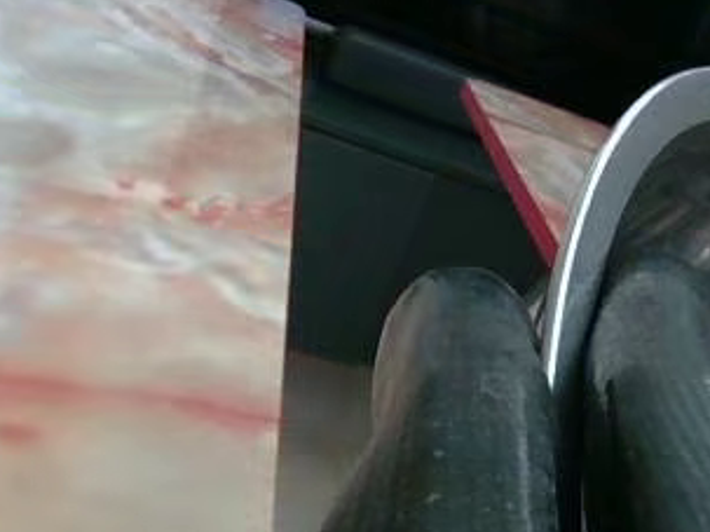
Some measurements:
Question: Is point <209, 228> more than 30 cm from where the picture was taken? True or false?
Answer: True.

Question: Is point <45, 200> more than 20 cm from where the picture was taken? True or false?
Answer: True.

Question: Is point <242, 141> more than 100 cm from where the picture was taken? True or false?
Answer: False.

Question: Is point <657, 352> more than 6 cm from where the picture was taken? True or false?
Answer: True.

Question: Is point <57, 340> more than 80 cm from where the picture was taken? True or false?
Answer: False.

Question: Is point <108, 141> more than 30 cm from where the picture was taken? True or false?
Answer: True.

